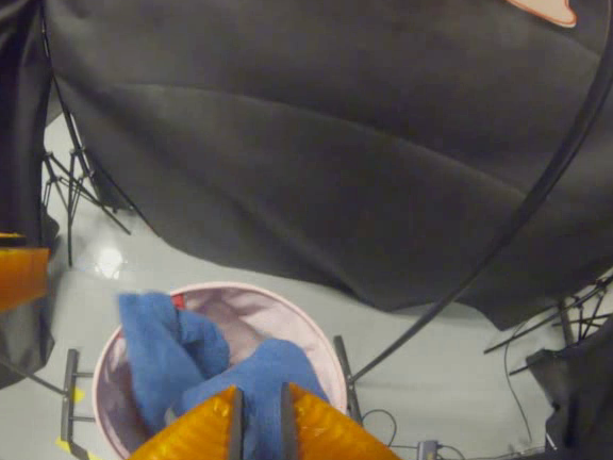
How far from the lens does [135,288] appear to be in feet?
3.203

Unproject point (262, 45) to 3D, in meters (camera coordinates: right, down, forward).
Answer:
(-0.064, -0.374, 0.514)

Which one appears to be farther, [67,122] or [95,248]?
[95,248]

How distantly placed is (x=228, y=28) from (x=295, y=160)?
334mm

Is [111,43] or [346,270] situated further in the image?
[346,270]

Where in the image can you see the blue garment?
(182,357)

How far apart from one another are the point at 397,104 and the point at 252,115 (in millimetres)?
277

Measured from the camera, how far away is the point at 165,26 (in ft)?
1.644

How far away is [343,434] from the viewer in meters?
0.094

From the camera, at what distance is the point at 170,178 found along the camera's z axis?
0.814 metres

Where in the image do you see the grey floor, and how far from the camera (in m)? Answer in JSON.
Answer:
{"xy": [458, 373], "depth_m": 1.095}

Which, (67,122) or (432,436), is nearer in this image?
(67,122)

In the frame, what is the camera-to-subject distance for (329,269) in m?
0.969

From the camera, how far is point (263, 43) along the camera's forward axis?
0.511m

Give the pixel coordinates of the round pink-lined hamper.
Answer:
(271,311)

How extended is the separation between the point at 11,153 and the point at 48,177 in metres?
0.275

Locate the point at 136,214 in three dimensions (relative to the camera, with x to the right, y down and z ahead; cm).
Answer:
(-59.4, -7.1, 108.4)

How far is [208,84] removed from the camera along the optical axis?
1.937 feet

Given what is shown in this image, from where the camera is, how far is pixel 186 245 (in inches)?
41.51

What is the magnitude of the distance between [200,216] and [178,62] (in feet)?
1.618
